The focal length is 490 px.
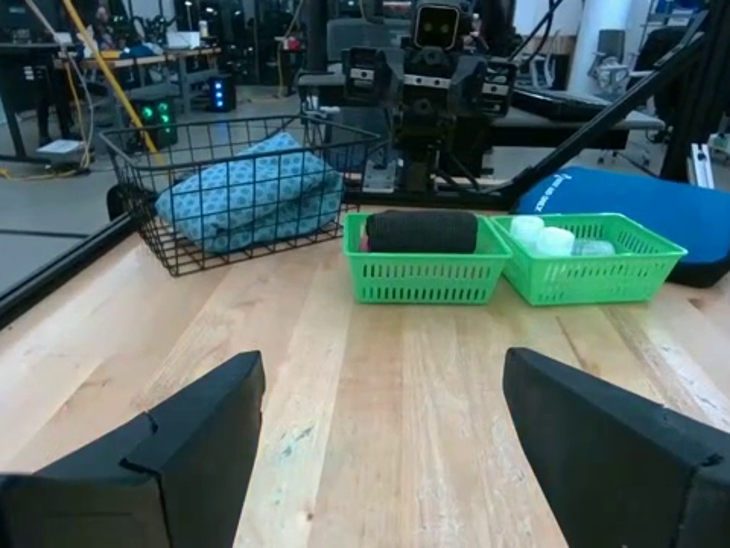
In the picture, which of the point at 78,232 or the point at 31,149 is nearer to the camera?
the point at 78,232

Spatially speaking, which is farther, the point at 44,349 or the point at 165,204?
the point at 165,204

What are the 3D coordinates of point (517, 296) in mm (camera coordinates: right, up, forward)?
(154, -22, 506)

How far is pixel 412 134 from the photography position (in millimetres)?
713

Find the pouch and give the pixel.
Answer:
[250,194]

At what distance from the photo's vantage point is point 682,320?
1.550 feet

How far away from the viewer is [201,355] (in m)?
0.40

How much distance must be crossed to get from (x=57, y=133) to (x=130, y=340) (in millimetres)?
5154

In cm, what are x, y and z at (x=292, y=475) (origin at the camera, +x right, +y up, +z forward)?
(-4.4, -12.2, 29.5)

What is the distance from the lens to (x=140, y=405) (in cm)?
34.3

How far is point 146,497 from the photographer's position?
0.177 ft

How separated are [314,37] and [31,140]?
4.51 meters

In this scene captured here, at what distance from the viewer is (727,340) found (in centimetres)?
44.5

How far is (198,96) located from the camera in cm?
560.6

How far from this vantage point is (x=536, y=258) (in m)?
0.46

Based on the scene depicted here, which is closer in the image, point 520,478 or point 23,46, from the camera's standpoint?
point 520,478

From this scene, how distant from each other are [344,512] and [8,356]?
30.9 cm

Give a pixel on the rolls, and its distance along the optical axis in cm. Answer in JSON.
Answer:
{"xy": [420, 230], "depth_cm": 48.4}

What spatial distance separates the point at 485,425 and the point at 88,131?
5206 millimetres
